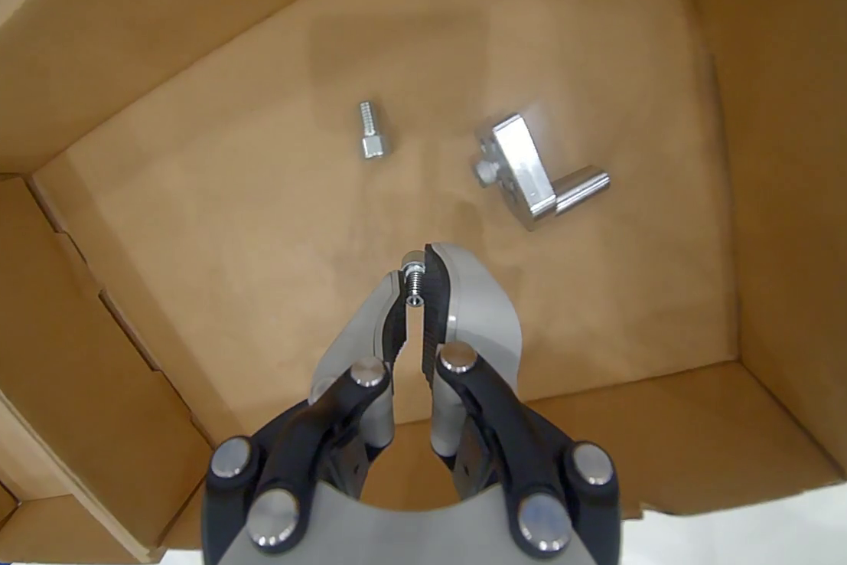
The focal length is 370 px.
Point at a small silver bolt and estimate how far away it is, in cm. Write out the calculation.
Location: (414, 262)
Edge pixels: (413, 251), (413, 306)
Span in pixels = 306 - 251 = 55 px
Real span ≈ 1.9 cm
Distance = focal length × real span / span in pixels = 370 × 1.9 / 55 = 12.8 cm
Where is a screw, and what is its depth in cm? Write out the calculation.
Location: (373, 142)
Edge pixels: (367, 100), (376, 157)
Span in pixels = √((376 - 367)² + (157 - 100)²) = 58 px
Real span ≈ 2.1 cm
Distance = focal length × real span / span in pixels = 370 × 2.1 / 58 = 13.4 cm
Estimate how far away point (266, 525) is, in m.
0.056
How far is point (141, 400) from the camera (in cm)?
19.9
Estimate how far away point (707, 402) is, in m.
0.146
